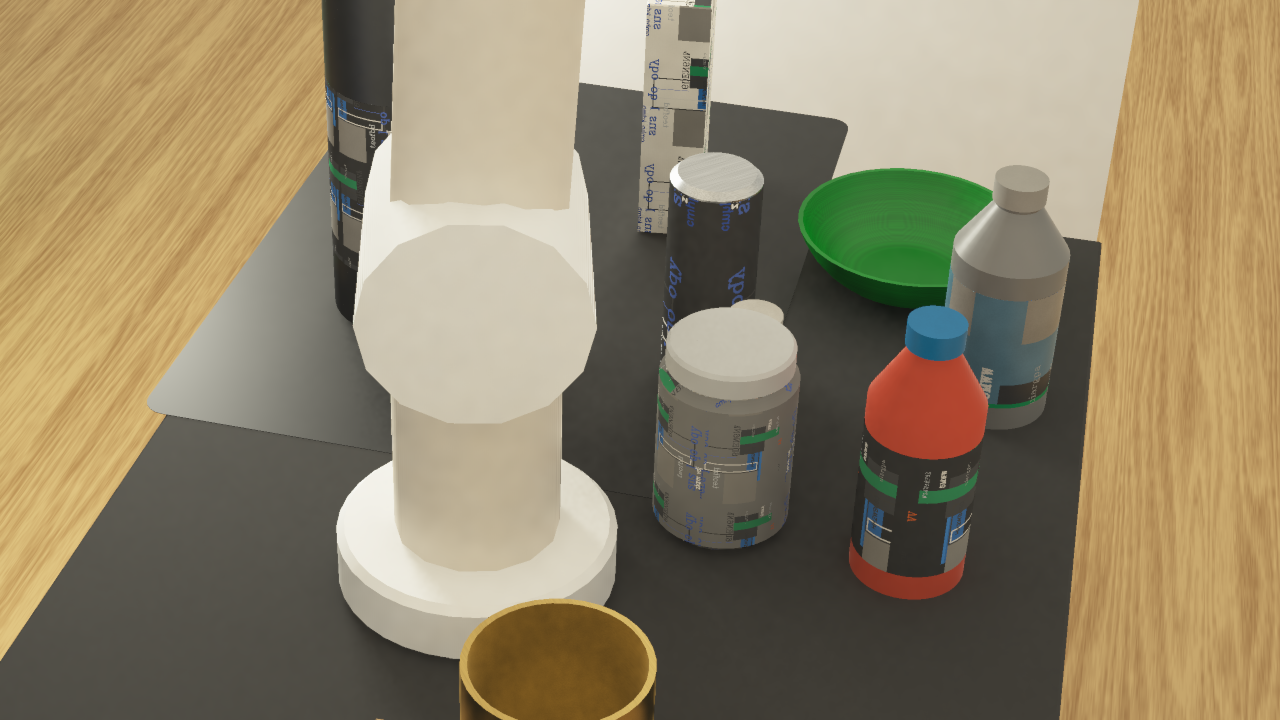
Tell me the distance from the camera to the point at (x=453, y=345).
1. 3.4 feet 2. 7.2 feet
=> 1. 3.4 feet
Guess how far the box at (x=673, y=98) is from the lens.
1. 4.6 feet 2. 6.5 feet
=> 1. 4.6 feet
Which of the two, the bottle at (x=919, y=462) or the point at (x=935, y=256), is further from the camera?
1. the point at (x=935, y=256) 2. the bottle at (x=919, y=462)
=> 1. the point at (x=935, y=256)
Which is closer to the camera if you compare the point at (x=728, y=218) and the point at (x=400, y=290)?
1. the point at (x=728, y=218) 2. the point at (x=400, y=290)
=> 2. the point at (x=400, y=290)
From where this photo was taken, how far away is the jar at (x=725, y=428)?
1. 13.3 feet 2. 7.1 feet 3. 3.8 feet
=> 3. 3.8 feet
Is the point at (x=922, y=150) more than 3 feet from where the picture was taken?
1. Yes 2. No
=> 1. Yes
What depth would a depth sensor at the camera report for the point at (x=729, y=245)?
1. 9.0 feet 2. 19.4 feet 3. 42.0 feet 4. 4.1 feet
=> 4. 4.1 feet
